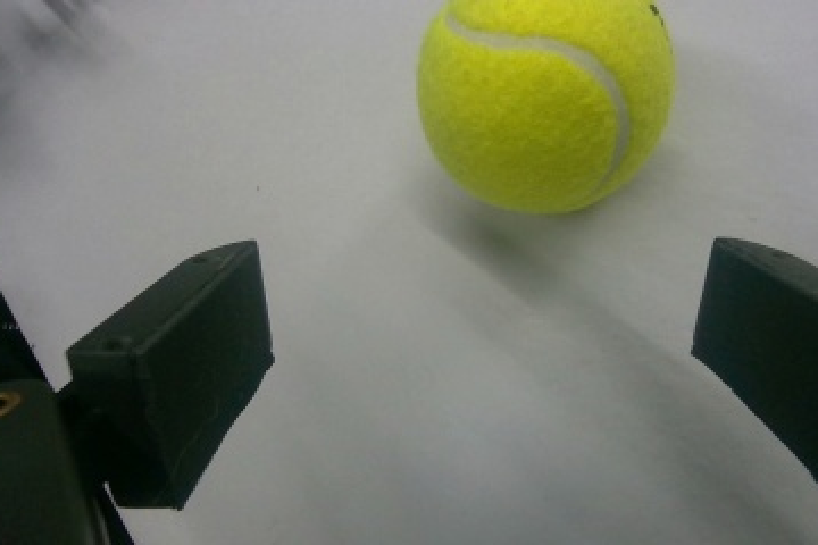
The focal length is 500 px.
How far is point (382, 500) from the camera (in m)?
0.136
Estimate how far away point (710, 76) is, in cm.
15.5
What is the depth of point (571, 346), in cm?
13.6
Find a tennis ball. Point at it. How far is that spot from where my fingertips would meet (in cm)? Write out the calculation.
Where the fingertips would meet: pixel (485, 301), depth ≈ 11.2 cm
Tennis ball: pixel (546, 73), depth ≈ 10.1 cm
Forward = object depth − fingertip depth = 10.1 − 11.2 = -1.1 cm
Right of the fingertips ≈ 1.2 cm
Down from the fingertips ≈ -4.7 cm
Straight-line distance = √(forward² + right² + down²) = √((-1.1)² + 1.2² + (-4.7)²) = 5.0 cm
